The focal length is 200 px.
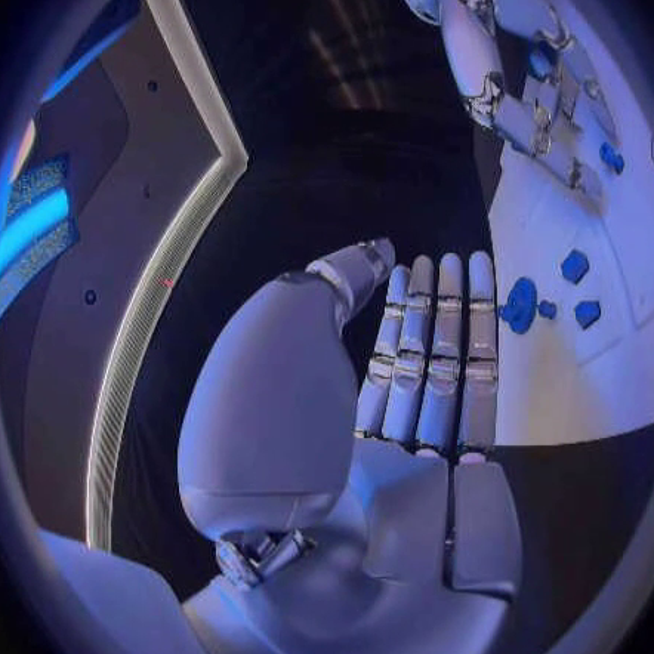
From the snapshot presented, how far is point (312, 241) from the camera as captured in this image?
95.9 cm

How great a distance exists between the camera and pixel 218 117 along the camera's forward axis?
123.3cm

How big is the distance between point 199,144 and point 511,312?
218.9cm

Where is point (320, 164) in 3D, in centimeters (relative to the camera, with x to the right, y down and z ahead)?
(-5.4, -83.6, 112.6)

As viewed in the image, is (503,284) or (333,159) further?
(333,159)

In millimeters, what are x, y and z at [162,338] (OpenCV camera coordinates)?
(-1294, 77, 1266)

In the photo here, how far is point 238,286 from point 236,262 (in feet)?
0.542

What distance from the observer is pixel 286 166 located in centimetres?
127.2

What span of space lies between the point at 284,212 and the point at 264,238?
0.178 m

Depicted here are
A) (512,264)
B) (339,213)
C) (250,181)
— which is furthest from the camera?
(250,181)

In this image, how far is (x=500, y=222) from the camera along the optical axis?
0.254 metres

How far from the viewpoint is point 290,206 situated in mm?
1105

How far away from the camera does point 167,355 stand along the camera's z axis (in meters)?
1.176

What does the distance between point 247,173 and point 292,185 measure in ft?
2.160

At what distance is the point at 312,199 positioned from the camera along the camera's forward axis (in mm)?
1054

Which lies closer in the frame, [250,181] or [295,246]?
[295,246]

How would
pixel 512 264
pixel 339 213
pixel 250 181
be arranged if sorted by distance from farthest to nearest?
1. pixel 250 181
2. pixel 339 213
3. pixel 512 264

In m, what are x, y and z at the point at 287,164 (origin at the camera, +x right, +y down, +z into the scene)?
(-0.302, -0.951, 1.271)

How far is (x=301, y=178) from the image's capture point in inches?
45.45

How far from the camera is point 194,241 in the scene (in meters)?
1.421

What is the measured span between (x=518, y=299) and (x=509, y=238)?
106 mm

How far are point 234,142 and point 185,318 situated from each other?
4.459 ft

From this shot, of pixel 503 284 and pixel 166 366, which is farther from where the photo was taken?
pixel 166 366
